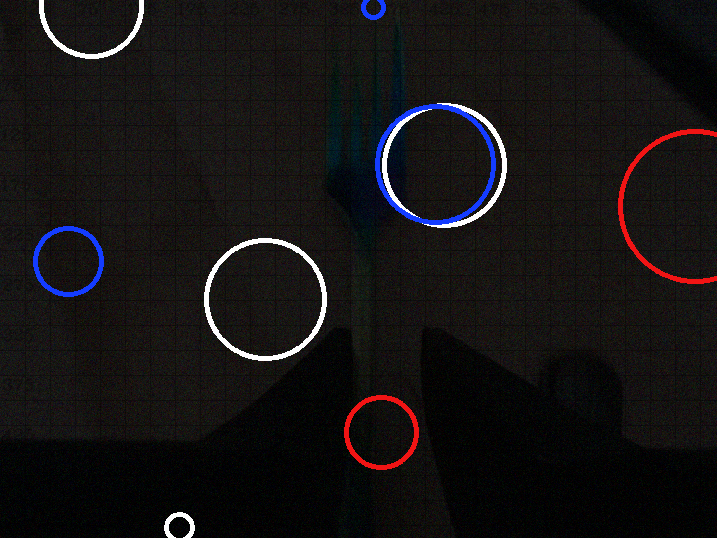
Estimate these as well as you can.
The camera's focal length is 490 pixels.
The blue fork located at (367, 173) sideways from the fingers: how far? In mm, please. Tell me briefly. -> It's 5 mm to the left.
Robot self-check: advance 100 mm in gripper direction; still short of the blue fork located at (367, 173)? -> Nope
